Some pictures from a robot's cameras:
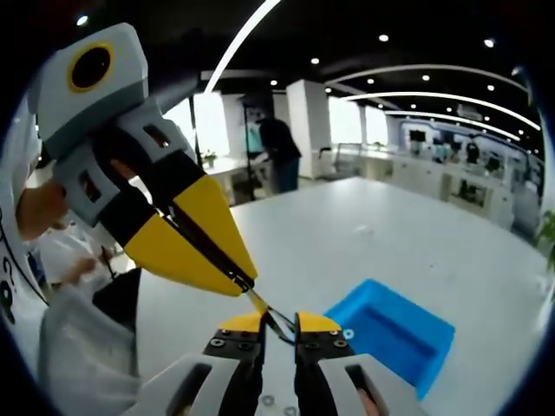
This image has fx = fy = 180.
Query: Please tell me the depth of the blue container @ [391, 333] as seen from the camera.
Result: Roughly 19.5 cm
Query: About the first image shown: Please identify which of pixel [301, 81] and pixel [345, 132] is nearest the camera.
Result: Pixel [301, 81]
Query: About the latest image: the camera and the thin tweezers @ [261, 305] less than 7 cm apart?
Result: No
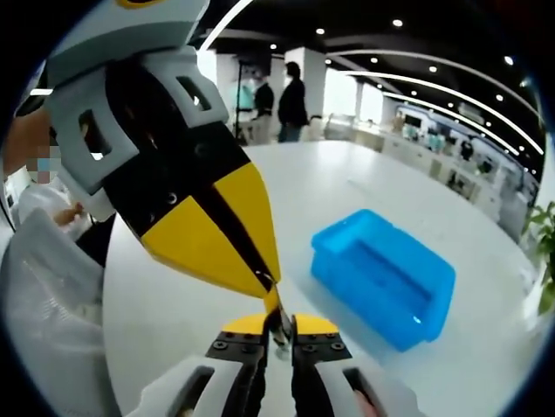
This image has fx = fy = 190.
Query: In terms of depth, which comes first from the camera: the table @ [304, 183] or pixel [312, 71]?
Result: The table @ [304, 183]
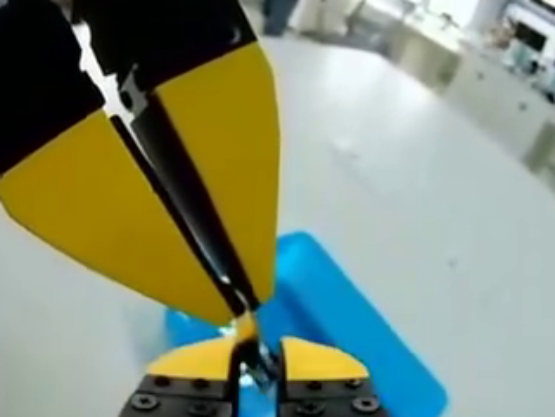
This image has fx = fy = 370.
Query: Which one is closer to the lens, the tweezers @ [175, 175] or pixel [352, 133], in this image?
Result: The tweezers @ [175, 175]
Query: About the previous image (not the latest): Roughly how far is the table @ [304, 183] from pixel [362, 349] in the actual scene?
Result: Roughly 38.3 cm
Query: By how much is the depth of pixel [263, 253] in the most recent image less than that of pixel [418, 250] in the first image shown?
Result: 29.3 cm
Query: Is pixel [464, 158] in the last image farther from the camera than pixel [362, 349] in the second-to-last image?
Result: Yes
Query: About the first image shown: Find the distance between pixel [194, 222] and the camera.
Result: Roughly 6.8 cm
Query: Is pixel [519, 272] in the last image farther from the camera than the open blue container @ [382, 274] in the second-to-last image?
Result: Yes
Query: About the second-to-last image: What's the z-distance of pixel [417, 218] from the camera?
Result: Roughly 34.5 cm
